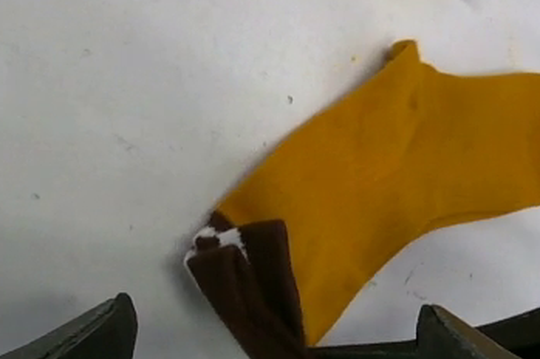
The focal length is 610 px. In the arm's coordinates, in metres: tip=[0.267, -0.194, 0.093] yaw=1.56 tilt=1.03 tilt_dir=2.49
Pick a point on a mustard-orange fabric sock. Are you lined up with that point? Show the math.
Mustard-orange fabric sock: pixel (426, 150)
Where the gripper would land, going straight down: (110, 272)
Offset right in the image ~ 0.166 m
Offset up in the image ~ 0.046 m
Image right, in the arm's axes = (cos(yaw), sin(yaw)) = (cos(1.56), sin(1.56)) = (0.011, 1.000)
Image up, in the arm's axes = (-sin(yaw), cos(yaw)) = (-1.000, 0.011)
Move = offset right * image right + offset up * image up = 0.166 * (0.011, 1.000) + 0.046 * (-1.000, 0.011) = (-0.044, 0.167) m
Target = tip + move = (0.267, -0.194) + (-0.044, 0.167) = (0.223, -0.027) m
Length of the move = sqrt((-0.044)**2 + 0.167**2) = 0.173 m
Lined up (within 0.02 m)? 0.173 >= 0.02, so no
